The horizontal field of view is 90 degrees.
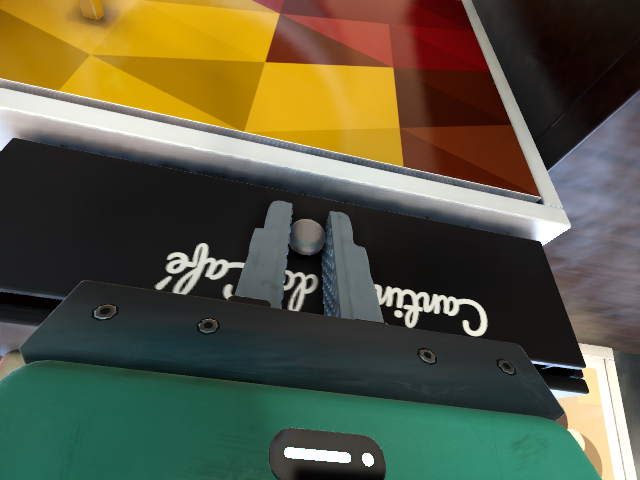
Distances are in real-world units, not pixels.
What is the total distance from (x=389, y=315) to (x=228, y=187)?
110 millimetres

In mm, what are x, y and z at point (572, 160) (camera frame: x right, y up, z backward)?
(200, 63, -256)

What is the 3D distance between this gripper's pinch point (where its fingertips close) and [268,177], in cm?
4.9

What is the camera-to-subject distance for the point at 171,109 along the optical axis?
18.9 cm

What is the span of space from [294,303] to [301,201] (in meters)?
0.062

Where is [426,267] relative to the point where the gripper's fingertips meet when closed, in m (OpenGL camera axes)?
(0.066, -0.024, -0.016)

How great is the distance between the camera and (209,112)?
0.637ft

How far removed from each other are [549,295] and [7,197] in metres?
0.287

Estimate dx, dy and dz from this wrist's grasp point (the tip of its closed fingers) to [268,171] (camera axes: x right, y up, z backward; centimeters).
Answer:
(-2.4, 3.2, -2.6)

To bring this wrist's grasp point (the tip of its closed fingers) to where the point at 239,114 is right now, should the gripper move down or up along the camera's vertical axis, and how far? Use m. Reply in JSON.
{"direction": "up", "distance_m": 0.069}

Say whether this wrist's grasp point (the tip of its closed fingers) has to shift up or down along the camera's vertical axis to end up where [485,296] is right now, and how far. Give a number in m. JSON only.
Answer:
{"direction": "down", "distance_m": 0.040}

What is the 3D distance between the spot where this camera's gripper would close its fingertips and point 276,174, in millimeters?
46

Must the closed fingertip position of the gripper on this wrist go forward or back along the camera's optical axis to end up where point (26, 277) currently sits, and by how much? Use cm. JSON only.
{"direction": "back", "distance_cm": 3.1}

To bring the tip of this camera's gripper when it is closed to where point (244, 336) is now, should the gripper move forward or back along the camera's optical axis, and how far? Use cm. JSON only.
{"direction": "back", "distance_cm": 9.5}

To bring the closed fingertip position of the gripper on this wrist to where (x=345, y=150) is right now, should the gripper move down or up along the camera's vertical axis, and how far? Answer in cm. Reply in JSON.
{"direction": "up", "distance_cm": 4.8}

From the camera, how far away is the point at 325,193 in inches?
8.01

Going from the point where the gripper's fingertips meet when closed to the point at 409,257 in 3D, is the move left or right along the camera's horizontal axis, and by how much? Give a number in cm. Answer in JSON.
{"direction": "right", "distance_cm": 5.7}

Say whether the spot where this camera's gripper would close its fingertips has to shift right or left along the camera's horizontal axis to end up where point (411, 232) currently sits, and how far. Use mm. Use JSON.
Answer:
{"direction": "right", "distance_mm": 61}

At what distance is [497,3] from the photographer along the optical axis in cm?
38.2

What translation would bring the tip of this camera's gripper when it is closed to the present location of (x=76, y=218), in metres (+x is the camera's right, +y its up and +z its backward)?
(-0.108, 0.002, 0.013)
